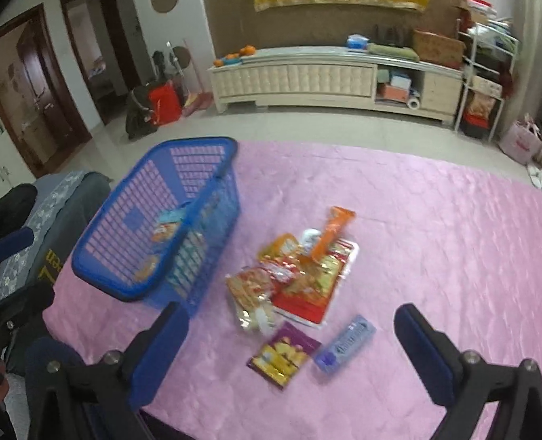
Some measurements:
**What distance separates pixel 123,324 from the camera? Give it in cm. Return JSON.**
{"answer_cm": 31.4}

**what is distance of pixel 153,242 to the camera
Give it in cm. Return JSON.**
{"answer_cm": 37.3}

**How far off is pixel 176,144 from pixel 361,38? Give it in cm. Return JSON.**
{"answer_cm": 147.2}

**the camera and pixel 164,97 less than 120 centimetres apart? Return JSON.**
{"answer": false}

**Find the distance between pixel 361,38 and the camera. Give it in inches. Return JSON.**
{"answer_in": 46.2}

